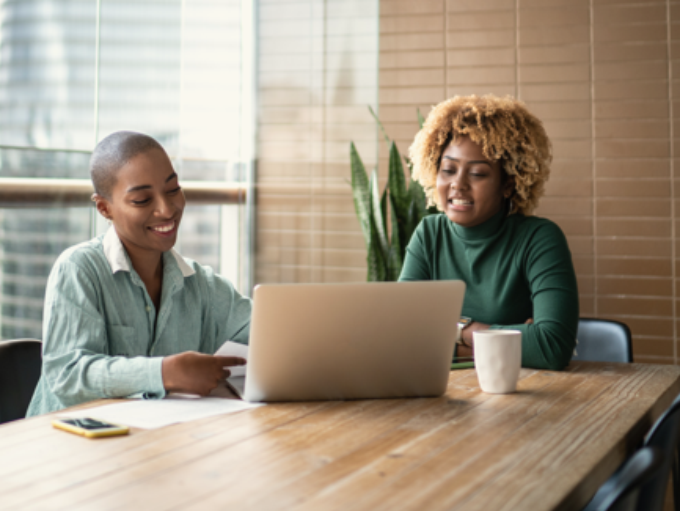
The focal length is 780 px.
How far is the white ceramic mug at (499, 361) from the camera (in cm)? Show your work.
Endpoints: (497, 329), (497, 394)
Real size ≈ 13.0 cm
Size in pixels = 394 - 329 = 65 px
Distance from the camera = focal length × real size / size in pixels = 780 × 13.0 / 65 = 156.0 cm
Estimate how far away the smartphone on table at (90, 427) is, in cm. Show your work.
Endpoints: (56, 419), (123, 435)
Real size ≈ 11.1 cm
Size in pixels = √((123 - 56)² + (435 - 419)²) = 69 px
Distance from the camera = focal length × real size / size in pixels = 780 × 11.1 / 69 = 125.5 cm
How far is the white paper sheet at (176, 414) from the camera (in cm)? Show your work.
Endpoints: (68, 413), (265, 404)
Real size ≈ 35.4 cm
Size in pixels = √((265 - 68)² + (413 - 404)²) = 197 px
Distance from the camera = focal length × real size / size in pixels = 780 × 35.4 / 197 = 140.2 cm
